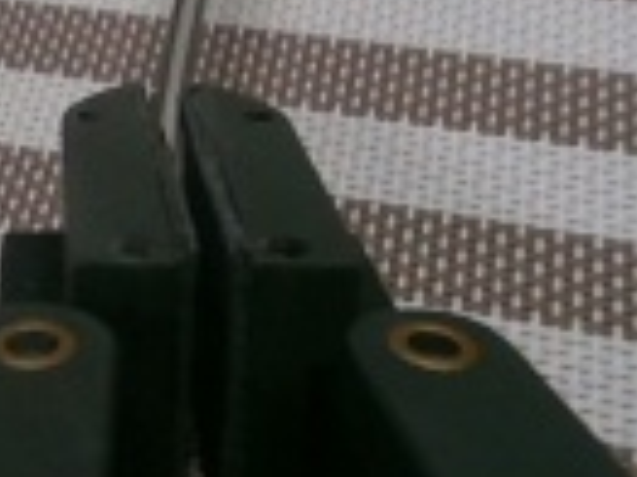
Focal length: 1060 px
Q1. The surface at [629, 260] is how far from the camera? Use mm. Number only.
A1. 123

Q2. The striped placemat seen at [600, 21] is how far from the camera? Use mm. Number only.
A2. 138

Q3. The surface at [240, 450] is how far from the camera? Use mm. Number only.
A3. 79

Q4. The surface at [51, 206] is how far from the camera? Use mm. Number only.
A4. 121

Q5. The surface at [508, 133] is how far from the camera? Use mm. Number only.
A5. 130

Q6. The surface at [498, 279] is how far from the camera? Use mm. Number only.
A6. 121

